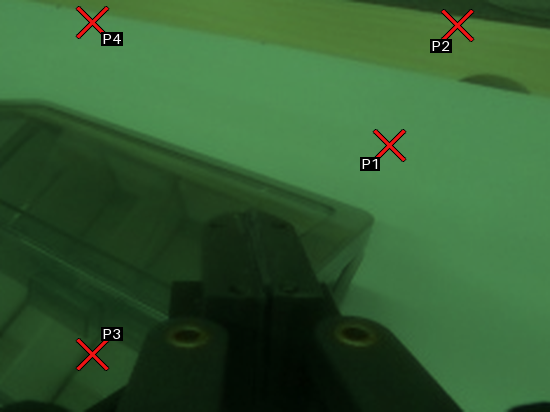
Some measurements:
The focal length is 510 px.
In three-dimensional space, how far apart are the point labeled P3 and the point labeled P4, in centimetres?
29.2 centimeters
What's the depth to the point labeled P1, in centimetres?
30.5 centimeters
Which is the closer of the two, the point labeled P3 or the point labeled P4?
The point labeled P3
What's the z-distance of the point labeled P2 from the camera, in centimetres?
40.3 centimeters
